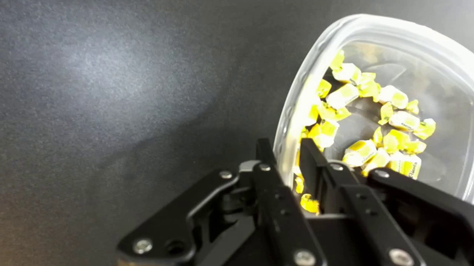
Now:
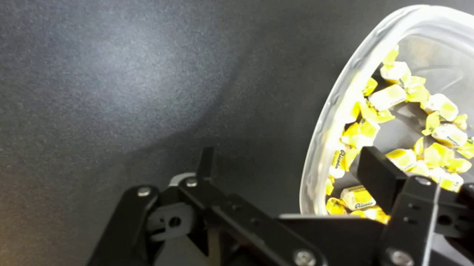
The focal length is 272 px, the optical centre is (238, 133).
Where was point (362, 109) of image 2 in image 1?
[320, 111]
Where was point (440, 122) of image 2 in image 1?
[394, 110]
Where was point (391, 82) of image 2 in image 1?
[344, 82]
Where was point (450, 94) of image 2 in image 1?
[400, 83]
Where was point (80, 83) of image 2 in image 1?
[57, 126]
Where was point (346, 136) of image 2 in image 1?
[310, 137]
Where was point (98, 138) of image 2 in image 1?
[82, 173]
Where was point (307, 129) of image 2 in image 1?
[274, 135]
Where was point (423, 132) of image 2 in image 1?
[379, 122]
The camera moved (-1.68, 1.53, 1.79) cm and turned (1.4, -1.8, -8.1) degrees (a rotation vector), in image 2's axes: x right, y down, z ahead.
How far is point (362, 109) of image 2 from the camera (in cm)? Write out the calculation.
In image 1: (320, 111)
Lens distortion: small
Without the rotation = (320, 111) rotated by (-1.4, 1.8, 8.1) degrees = (331, 130)
Shift in x = 331 - 362 = -31 px
Pixels from centre = 331 - 238 = 93 px
Depth = (focal length × move right - pixels from centre × move ahead) / shift = (272 × (-1.68) - 93 × 1.79) / (-31) = (-456.96 - 166.47) / (-31) = -623.43 / (-31) = 20.1 cm
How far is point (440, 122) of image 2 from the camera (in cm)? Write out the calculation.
In image 1: (394, 110)
Lens distortion: small
Without the rotation = (394, 110) rotated by (-1.4, 1.8, 8.1) degrees = (407, 139)
Shift in x = 407 - 440 = -33 px
Pixels from centre = 407 - 238 = 169 px
Depth = (focal length × move right - pixels from centre × move ahead) / shift = (272 × (-1.68) - 169 × 1.79) / (-33) = (-456.96 - 302.51) / (-33) = -759.47 / (-33) = 23.0 cm
